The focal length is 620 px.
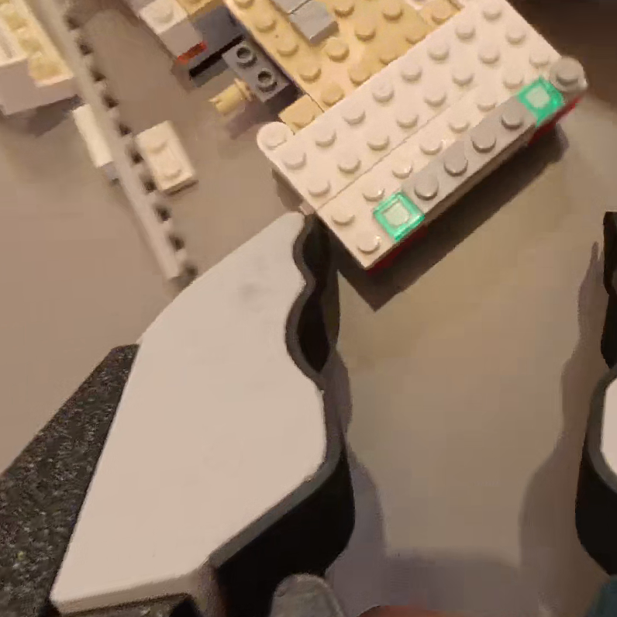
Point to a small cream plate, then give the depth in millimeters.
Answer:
(164, 157), 162 millimeters

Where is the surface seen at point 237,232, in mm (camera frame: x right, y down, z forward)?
(-14, -19, 160)

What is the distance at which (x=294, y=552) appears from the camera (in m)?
0.07

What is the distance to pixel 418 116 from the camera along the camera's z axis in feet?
0.44

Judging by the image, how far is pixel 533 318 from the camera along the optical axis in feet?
0.46

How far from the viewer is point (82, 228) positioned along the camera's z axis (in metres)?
0.17

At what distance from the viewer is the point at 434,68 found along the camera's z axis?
0.13 meters

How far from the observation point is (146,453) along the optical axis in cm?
8.2

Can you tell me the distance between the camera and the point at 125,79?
172mm

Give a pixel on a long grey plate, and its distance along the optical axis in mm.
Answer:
(120, 137), 162 mm

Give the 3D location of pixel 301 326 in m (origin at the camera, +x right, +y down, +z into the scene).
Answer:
(0.001, 0.002, 0.099)

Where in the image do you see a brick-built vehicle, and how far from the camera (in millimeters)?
(353, 16), 143 millimeters

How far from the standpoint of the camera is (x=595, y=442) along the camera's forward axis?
69mm
